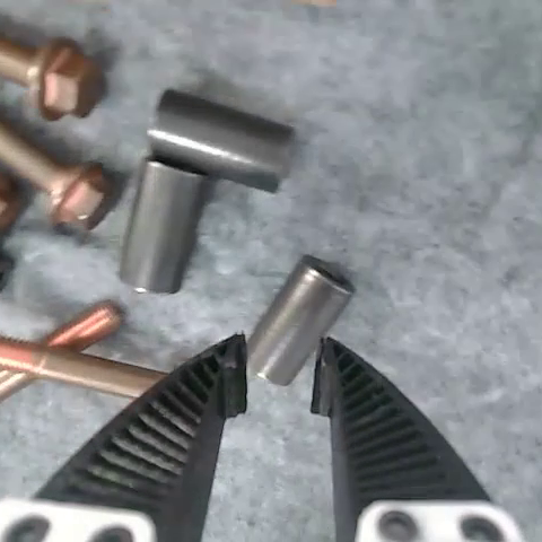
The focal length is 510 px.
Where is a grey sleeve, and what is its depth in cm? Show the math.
Pixel: (299, 321)
Opposite edges: (260, 376), (334, 266)
Size in pixels = √((334 - 260)² + (376 - 266)²) = 133 px
True size ≈ 3.9 cm
Distance from the camera = focal length × true size / size in pixels = 510 × 3.9 / 133 = 15.0 cm
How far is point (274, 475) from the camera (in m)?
0.174
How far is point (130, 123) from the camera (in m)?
0.141
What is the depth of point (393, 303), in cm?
15.2
